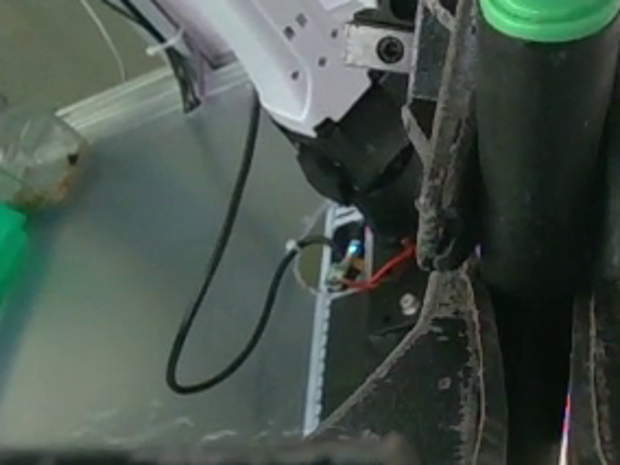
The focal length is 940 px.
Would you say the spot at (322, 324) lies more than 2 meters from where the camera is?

No.

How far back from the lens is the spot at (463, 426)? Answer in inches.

Its depth is about 3.2 inches.

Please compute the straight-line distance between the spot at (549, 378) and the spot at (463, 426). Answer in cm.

About 4.5 centimeters apart.

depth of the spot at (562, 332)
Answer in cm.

Its depth is about 11.7 centimeters.

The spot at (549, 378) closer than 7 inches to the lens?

Yes.

